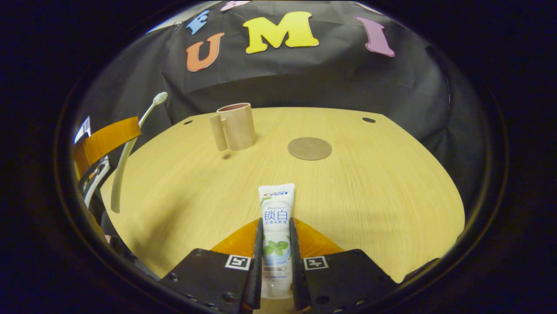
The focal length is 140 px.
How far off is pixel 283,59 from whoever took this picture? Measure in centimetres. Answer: Roughly 47.8 cm from the viewpoint.
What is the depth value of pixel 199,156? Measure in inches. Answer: About 11.7 in from the camera.
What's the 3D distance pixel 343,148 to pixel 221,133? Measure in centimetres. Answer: They're about 25.9 cm apart.
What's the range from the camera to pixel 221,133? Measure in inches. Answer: Estimated at 10.1 in.
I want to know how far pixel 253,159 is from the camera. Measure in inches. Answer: Somewhere near 10.6 in.
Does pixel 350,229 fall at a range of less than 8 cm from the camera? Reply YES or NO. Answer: NO.
